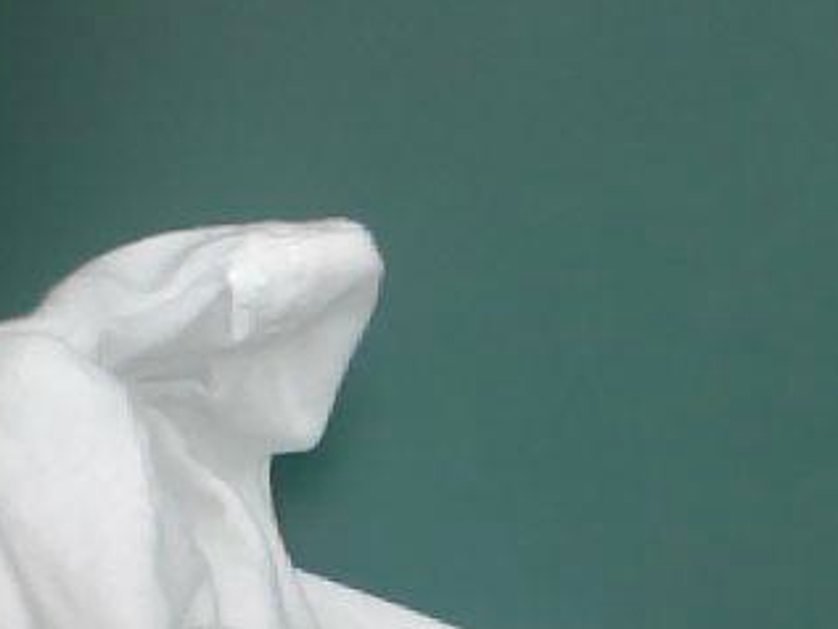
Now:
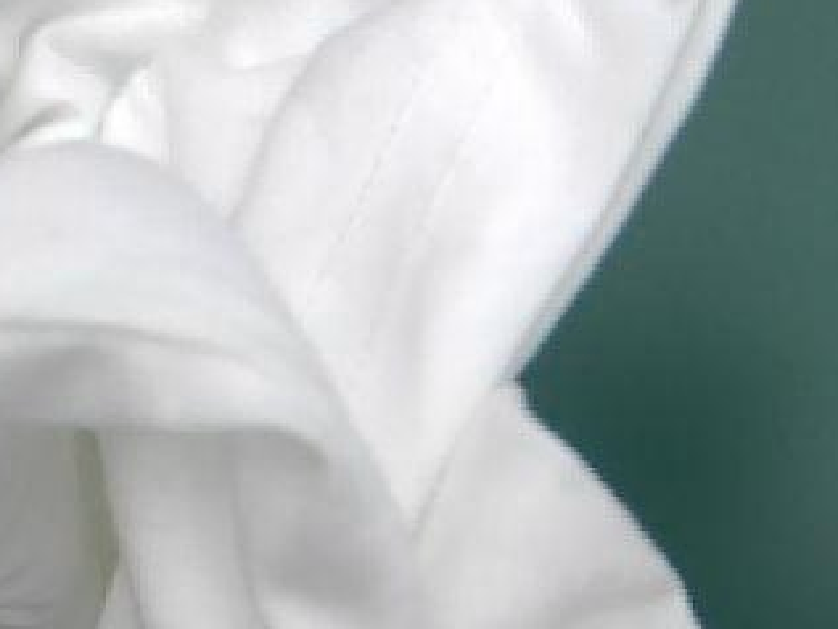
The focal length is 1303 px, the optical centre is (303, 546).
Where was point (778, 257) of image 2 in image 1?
[5, 213]
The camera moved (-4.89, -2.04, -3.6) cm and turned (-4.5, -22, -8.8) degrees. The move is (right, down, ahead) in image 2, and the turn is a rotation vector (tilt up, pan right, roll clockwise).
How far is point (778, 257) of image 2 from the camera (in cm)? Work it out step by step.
Match in image 1: (5, 213)
Lens distortion: small
Corrected for the turn = (5, 213) rotated by (4.5, 22, 8.8) degrees = (573, 99)
Shift in x = 573 − 778 = -205 px
Pixels from centre = 573 − 303 = 270 px
Depth = (focal length × move right − pixels from centre × move ahead) / shift = (1303 × (-4.89) − 270 × (-3.6)) / (-205) = (-6371.67 − (-972)) / (-205) = -5399.67 / (-205) = 26.3 cm
